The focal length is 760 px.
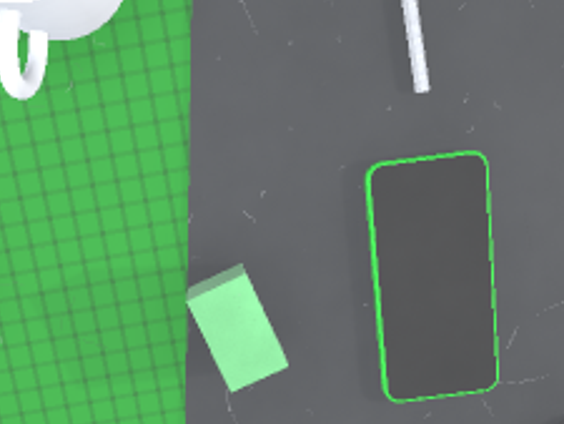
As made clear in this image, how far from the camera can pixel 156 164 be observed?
1.480ft

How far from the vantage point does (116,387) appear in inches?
18.06

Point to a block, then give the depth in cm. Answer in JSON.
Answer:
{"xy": [236, 327], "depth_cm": 42.0}

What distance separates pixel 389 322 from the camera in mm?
463

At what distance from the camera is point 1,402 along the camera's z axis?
45.2cm

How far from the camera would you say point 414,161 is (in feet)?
1.498

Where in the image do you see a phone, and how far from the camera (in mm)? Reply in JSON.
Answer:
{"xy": [432, 274], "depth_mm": 463}

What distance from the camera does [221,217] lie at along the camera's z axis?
17.93 inches

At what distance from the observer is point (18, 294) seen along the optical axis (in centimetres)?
44.8
